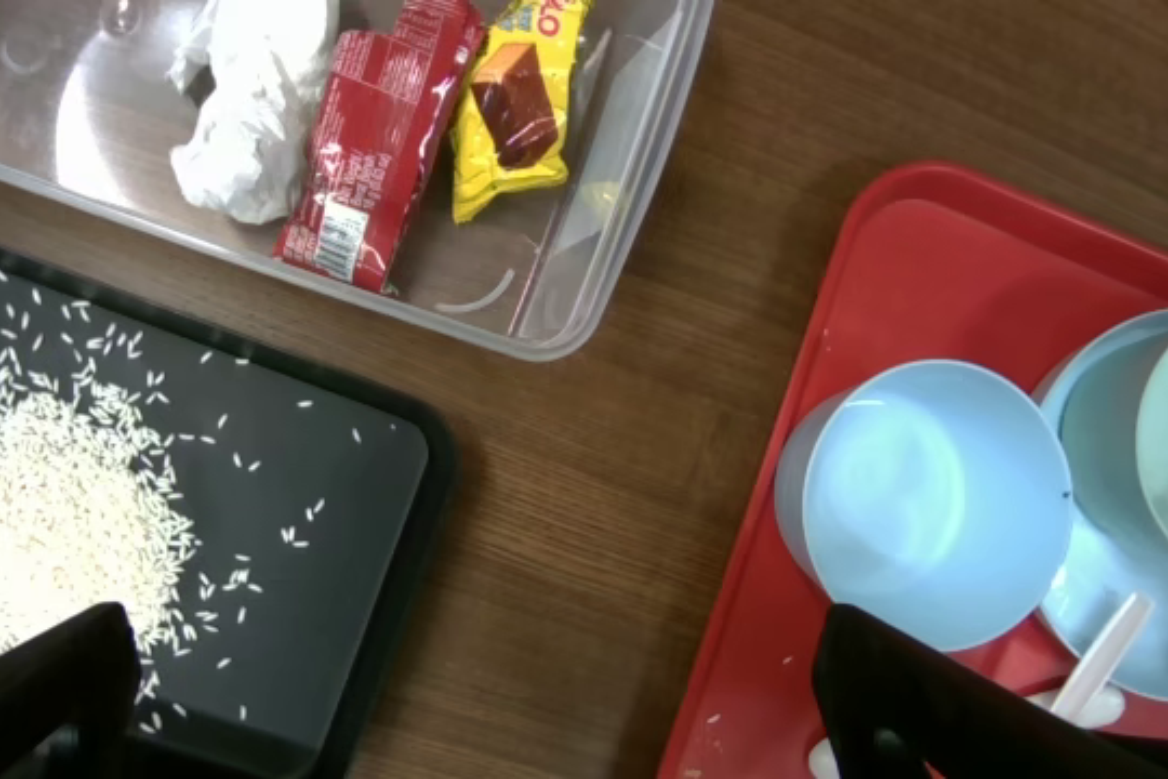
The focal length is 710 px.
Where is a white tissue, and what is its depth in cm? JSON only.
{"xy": [260, 40], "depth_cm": 26.1}
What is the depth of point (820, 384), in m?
0.328
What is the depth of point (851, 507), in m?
0.325
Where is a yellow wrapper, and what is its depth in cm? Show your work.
Pixel: (515, 98)
Edges: (462, 102), (567, 117)
Apparent span = sqrt((567 - 462)^2 + (117 - 102)^2) = 106 px
True span ≈ 4.2 cm
Distance from the camera = focal length * true span / apparent span = 710 * 4.2 / 106 = 28.1 cm
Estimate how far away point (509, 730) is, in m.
0.312
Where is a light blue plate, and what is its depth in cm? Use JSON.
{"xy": [1102, 574], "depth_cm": 33.7}
